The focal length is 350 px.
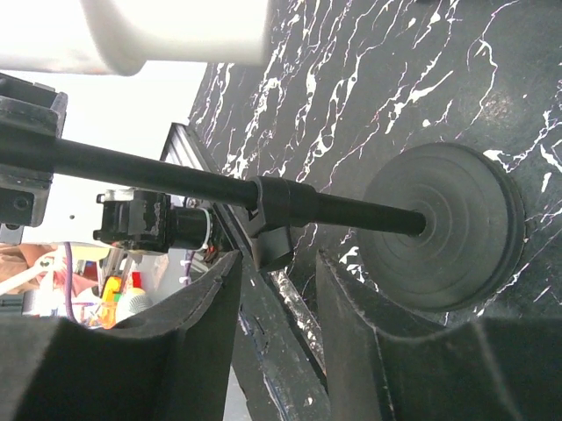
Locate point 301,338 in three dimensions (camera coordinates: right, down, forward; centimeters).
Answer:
(2.0, 12.4, 34.4)

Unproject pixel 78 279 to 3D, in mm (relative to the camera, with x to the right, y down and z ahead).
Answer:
(-758, 244, 1276)

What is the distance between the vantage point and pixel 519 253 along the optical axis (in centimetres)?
19.6

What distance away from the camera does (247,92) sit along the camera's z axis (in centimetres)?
48.8

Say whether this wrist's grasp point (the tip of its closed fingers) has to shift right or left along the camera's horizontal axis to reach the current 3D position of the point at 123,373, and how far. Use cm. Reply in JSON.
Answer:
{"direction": "left", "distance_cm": 1.9}

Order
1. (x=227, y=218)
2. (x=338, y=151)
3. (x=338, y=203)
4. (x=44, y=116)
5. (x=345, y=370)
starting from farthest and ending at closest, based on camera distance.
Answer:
(x=227, y=218), (x=338, y=151), (x=338, y=203), (x=44, y=116), (x=345, y=370)

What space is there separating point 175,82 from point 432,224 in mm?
600

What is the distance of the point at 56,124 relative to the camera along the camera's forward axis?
104 mm

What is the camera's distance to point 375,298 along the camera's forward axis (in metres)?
0.092

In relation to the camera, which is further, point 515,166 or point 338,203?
point 515,166

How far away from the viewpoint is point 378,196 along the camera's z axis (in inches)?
10.33

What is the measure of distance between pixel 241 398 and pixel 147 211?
0.826ft

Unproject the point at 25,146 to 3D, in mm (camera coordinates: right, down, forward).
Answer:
(-75, -20, 100)

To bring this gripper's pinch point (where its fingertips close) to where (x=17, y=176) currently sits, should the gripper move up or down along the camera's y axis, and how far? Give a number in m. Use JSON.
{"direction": "up", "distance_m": 0.031}

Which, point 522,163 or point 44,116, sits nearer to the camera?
point 44,116

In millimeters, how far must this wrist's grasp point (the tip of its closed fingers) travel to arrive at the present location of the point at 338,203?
49

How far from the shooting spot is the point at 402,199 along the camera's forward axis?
243 mm

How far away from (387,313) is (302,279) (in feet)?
0.881

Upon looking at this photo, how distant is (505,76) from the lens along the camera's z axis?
21.5 cm

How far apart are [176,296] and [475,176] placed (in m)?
0.191

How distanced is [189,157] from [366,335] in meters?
0.623

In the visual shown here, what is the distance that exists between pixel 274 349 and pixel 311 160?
20.5 centimetres

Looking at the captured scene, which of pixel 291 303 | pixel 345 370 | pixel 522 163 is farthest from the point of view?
pixel 291 303

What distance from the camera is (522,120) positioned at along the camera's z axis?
0.204 metres

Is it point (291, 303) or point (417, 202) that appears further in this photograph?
point (291, 303)

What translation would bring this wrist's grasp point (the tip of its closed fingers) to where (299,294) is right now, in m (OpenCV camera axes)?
(0.019, 0.061, 0.198)

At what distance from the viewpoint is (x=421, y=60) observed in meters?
0.265
